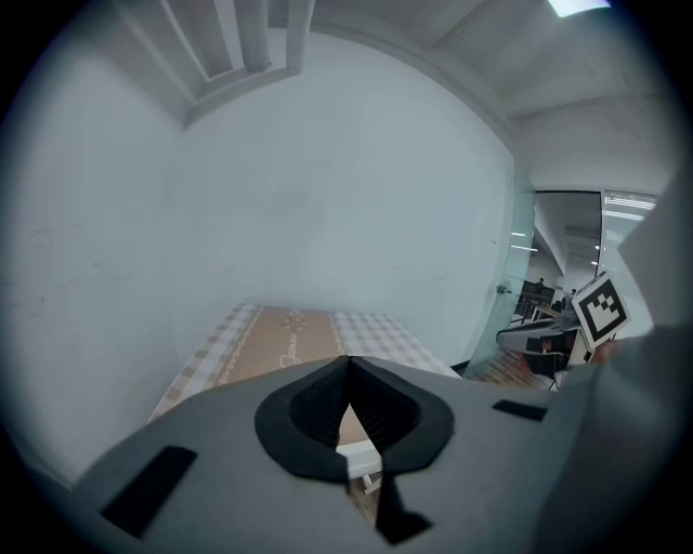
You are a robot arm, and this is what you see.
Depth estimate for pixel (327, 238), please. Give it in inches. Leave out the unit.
30.2
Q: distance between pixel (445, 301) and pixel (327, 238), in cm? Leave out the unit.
96.1
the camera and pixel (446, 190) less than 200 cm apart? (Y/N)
Y
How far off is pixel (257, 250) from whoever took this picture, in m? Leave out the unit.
0.685
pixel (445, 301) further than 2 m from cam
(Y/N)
N
